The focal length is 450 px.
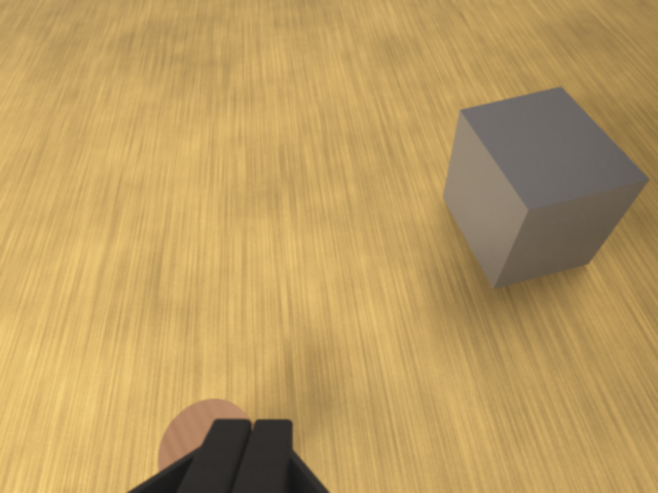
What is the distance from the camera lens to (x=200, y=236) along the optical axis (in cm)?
23.9

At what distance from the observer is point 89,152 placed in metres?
0.286

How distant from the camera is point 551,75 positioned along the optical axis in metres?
0.295

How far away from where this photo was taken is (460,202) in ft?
0.722

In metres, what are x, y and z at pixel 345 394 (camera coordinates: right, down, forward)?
(0.007, 0.061, 0.184)

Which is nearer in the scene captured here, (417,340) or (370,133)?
(417,340)

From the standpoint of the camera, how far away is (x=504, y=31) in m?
0.329

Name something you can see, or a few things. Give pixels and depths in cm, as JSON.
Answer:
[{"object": "block", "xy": [536, 185], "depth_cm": 16.7}]

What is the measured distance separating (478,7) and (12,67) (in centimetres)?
37.2

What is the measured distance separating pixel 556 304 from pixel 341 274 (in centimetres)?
9.8

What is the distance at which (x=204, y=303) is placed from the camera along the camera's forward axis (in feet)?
0.704

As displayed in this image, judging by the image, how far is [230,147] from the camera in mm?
278

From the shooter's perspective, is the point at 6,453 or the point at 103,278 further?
the point at 103,278

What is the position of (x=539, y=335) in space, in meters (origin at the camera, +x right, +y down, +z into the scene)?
(0.091, 0.038, 0.192)

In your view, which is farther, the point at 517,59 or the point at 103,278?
the point at 517,59

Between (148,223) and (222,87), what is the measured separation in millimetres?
124

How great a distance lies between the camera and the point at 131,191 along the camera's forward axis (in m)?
0.263

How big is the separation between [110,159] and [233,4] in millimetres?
195
